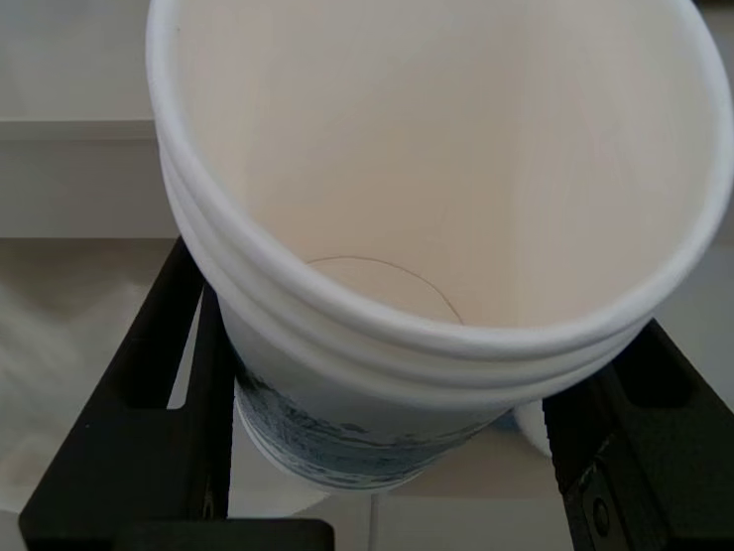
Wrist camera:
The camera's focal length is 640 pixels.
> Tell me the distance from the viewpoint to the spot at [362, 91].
about 4.9 inches
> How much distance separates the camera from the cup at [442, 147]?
about 5.3 inches
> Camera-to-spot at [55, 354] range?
about 26.6 inches
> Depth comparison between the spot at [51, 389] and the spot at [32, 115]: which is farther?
the spot at [51, 389]
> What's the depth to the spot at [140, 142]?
about 15.2 inches
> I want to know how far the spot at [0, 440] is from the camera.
about 29.3 inches
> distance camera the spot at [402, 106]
about 5.1 inches
